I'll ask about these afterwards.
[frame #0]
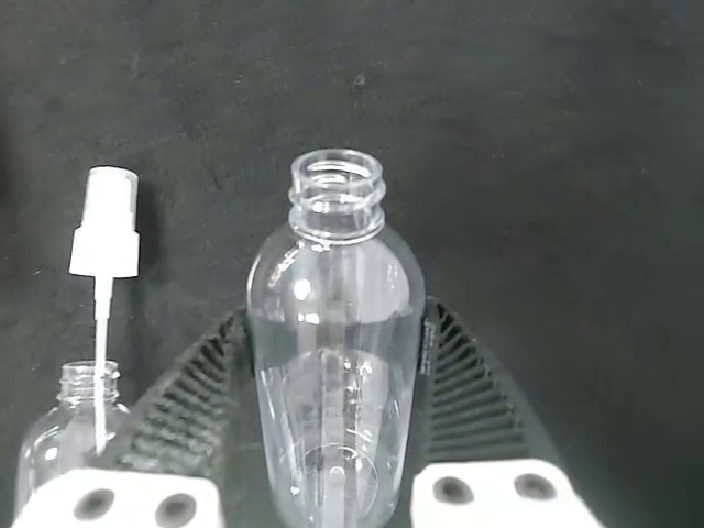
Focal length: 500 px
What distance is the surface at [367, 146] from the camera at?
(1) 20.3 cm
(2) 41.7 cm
1

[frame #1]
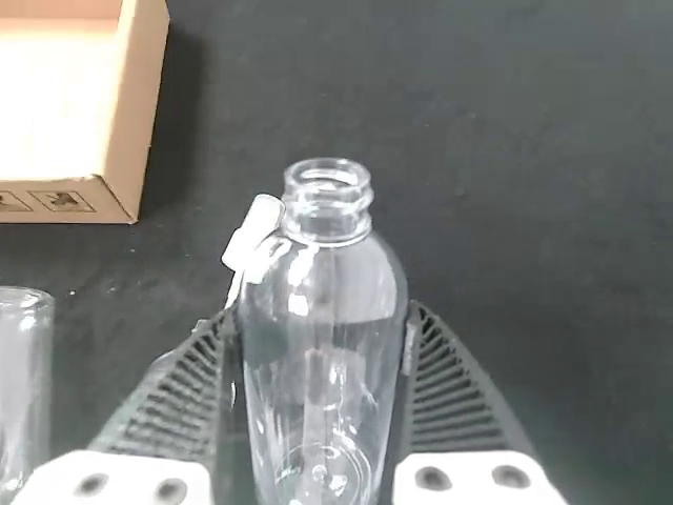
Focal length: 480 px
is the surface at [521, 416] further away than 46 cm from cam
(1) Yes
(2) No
2

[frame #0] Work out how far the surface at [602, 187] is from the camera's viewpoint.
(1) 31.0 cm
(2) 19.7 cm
2

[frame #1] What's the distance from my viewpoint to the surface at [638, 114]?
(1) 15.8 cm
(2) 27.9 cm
2

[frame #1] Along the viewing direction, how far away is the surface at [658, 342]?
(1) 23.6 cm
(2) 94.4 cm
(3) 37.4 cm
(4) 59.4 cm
1

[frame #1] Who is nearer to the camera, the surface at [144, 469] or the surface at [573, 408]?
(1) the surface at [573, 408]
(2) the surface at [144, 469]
2

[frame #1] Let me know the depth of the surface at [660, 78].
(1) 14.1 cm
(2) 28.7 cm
2

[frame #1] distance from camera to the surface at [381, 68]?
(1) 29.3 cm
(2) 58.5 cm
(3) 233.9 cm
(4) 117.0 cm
1

